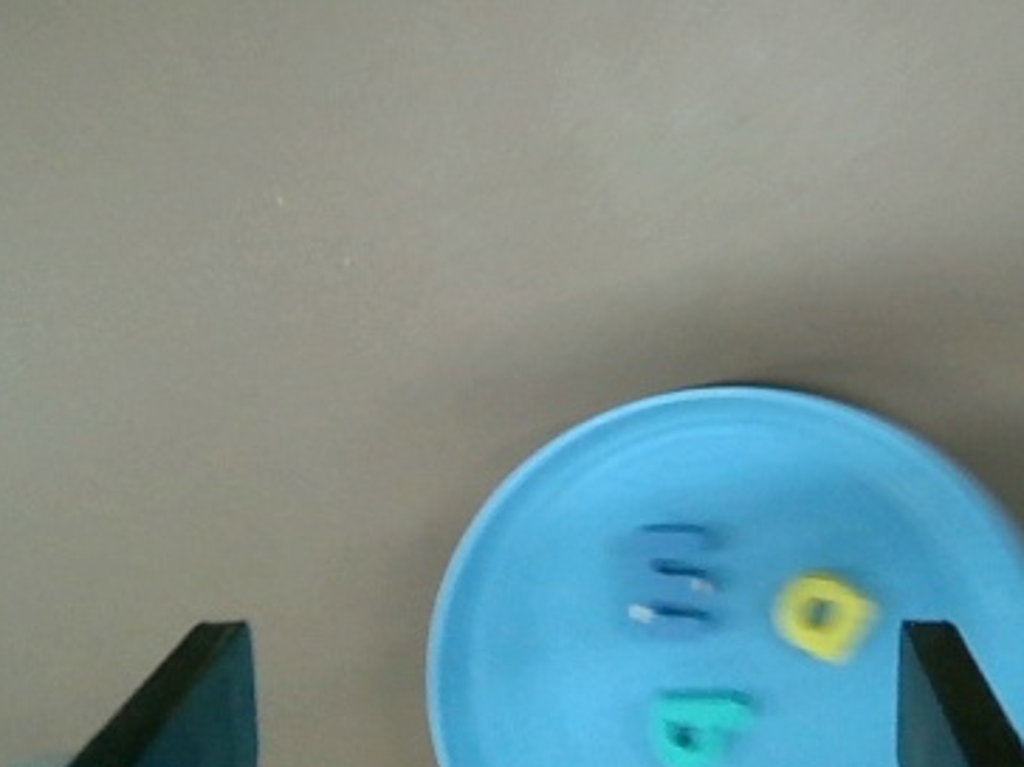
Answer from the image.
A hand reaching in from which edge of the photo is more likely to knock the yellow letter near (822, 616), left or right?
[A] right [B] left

[A] right

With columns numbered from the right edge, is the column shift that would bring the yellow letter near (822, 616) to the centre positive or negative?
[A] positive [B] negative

[A] positive

